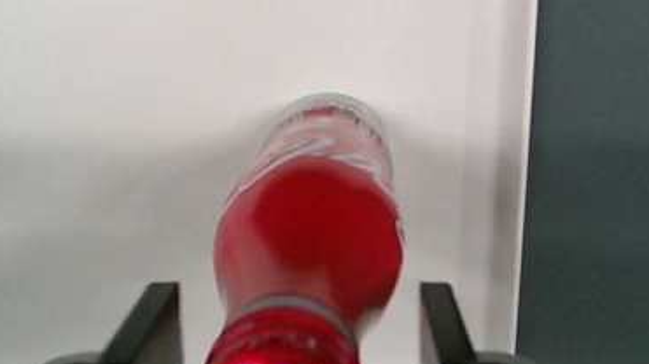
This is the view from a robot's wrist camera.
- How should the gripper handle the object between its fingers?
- Close the fingers evenly around it with a firm but gentle grip and keep it upright.
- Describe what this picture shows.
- A red bottle with white lettering and a red cap stands on a white surface between two dark gripper fingers, with a dark area to the right.
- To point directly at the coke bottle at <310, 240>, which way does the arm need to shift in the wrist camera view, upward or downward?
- up
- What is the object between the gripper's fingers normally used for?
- Holding a drink
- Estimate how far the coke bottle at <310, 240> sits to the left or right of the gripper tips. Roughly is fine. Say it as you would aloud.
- right: five millimetres
